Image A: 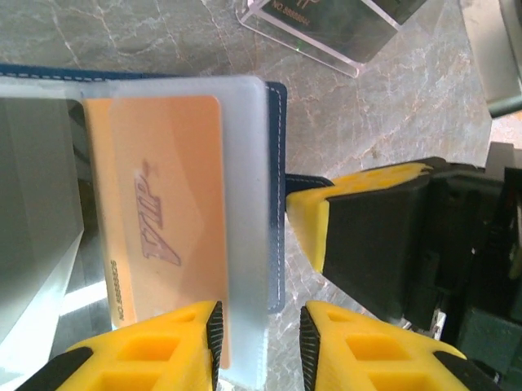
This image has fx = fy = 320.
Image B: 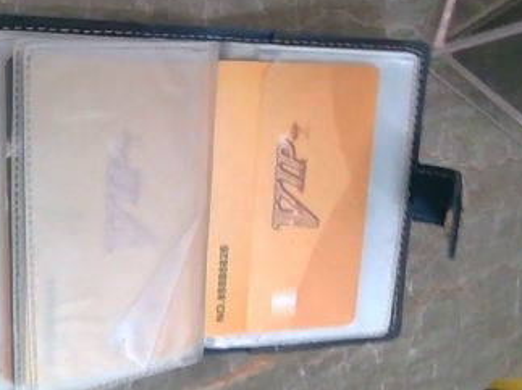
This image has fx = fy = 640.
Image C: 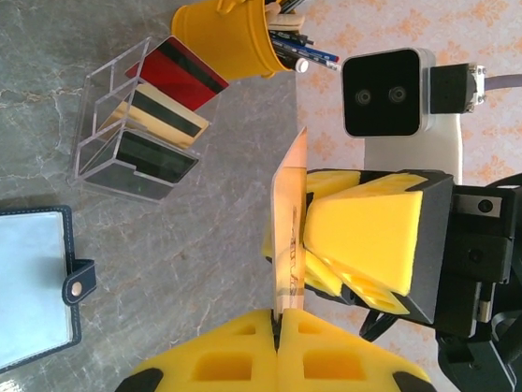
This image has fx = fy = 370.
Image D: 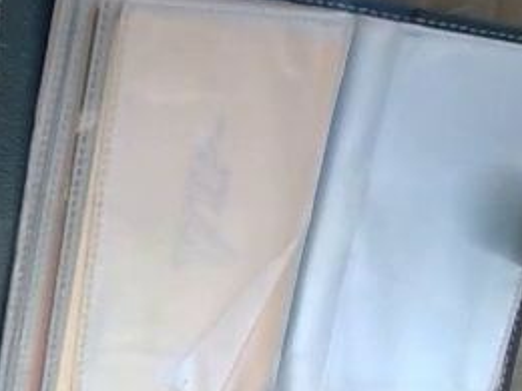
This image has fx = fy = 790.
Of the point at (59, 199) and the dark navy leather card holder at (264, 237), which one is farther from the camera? dark navy leather card holder at (264, 237)
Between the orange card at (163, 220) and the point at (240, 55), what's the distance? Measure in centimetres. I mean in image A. 8.9
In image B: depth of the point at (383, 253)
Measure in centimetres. 21.8
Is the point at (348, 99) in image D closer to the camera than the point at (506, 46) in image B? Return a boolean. True
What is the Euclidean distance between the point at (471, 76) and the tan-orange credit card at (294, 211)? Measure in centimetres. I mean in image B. 10.1
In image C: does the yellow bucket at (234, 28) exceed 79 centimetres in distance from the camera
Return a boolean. False
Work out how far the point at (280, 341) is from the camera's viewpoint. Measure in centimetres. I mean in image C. 7.3
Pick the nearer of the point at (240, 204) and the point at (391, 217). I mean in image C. point at (391, 217)
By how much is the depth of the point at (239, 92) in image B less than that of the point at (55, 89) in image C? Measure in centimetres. 9.9
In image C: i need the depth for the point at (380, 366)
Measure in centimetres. 6.4
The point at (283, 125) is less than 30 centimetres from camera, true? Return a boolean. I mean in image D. True
